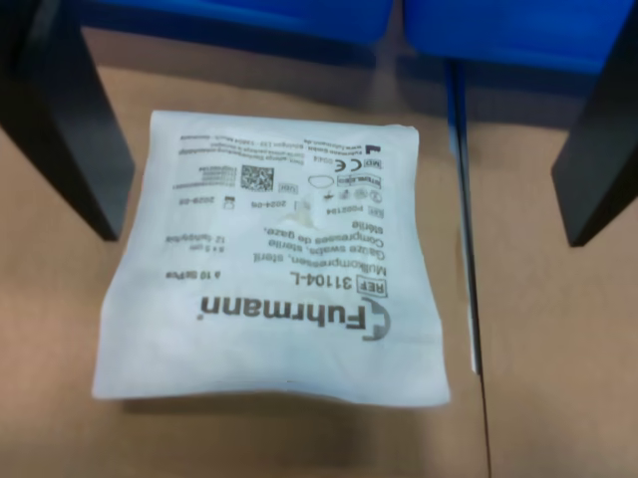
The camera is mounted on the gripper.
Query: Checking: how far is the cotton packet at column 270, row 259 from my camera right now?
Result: About 0.142 m
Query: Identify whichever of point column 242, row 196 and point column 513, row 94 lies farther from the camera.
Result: Point column 513, row 94
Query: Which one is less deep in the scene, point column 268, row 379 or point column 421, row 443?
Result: Point column 268, row 379
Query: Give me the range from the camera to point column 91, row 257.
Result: About 0.169 m
